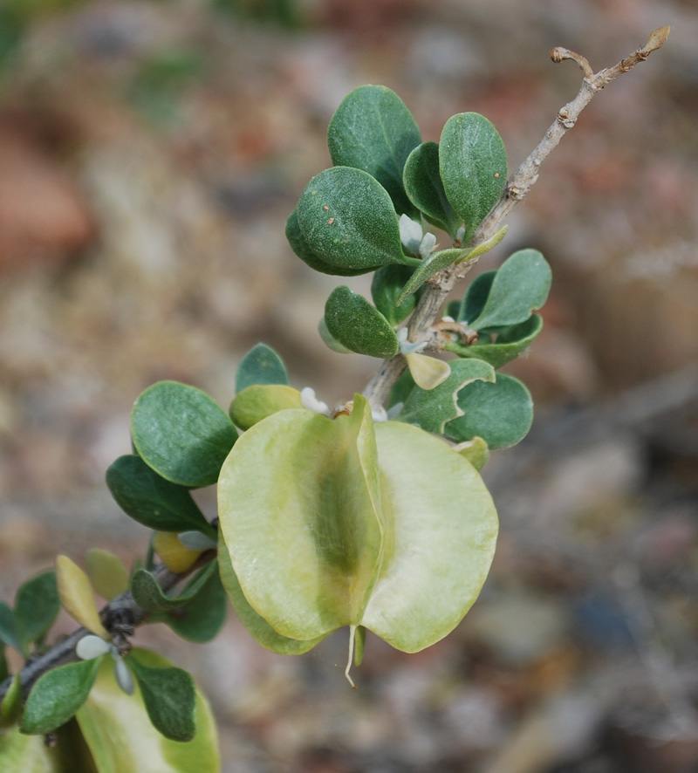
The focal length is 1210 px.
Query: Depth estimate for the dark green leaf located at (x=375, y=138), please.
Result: 12.8 centimetres
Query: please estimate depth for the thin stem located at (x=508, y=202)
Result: 12.1 centimetres
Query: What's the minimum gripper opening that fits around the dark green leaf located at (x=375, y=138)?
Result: 1.0 centimetres
